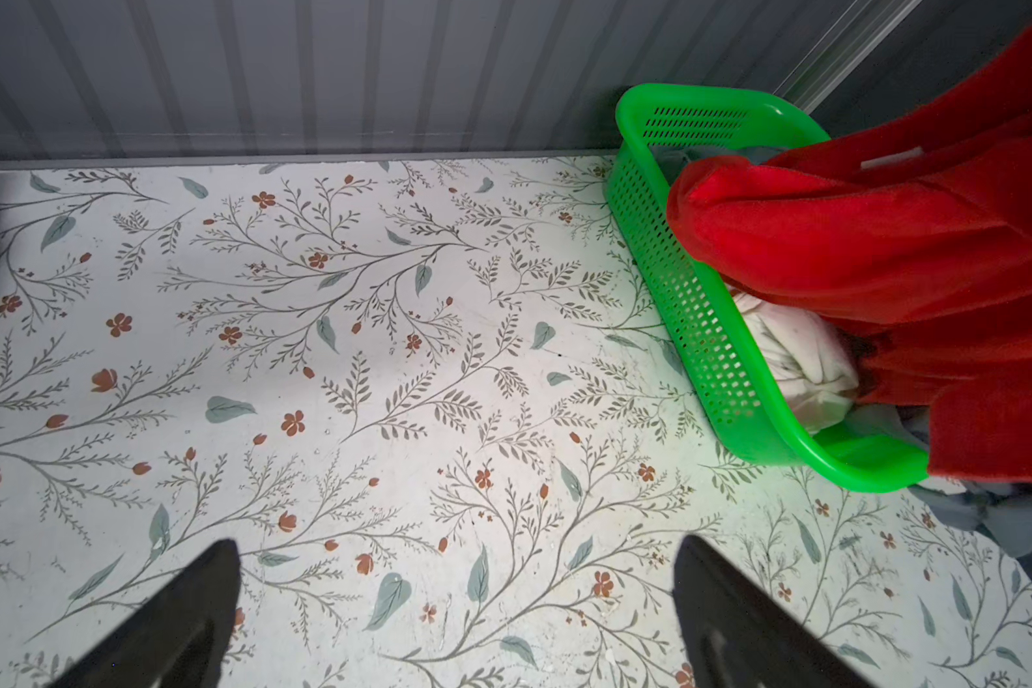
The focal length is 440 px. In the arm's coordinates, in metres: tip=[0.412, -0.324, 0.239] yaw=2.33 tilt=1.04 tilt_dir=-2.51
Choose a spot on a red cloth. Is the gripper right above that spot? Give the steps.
Red cloth: at (930, 248)
Where the gripper would land: (371, 594)
Offset right in the image ~ 0.269 m
Offset up in the image ~ 0.145 m
Image right, in the arm's axes = (cos(yaw), sin(yaw)) = (cos(2.33), sin(2.33)) = (-0.688, 0.725)
Image up, in the arm's axes = (-sin(yaw), cos(yaw)) = (-0.725, -0.688)
Move = offset right * image right + offset up * image up = 0.269 * (-0.688, 0.725) + 0.145 * (-0.725, -0.688) = (-0.290, 0.095) m
New position = tip + move = (0.412, -0.324) + (-0.290, 0.095) = (0.122, -0.229) m
Distance to move = sqrt((-0.290)**2 + 0.095**2) = 0.305 m
Lined up (within 0.02 m)? 0.305 >= 0.02, so no
